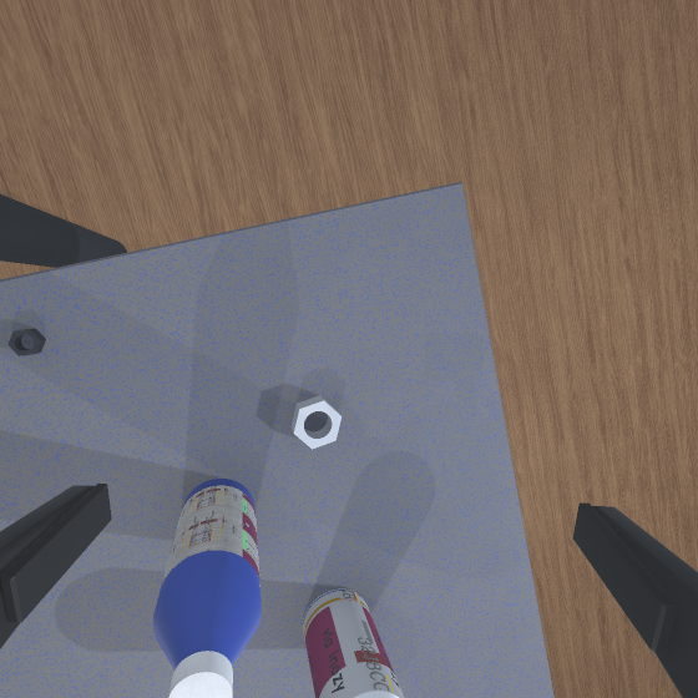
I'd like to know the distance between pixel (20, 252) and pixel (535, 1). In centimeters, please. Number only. 152.1
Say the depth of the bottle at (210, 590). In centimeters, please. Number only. 25.5
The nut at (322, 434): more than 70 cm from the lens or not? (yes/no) No
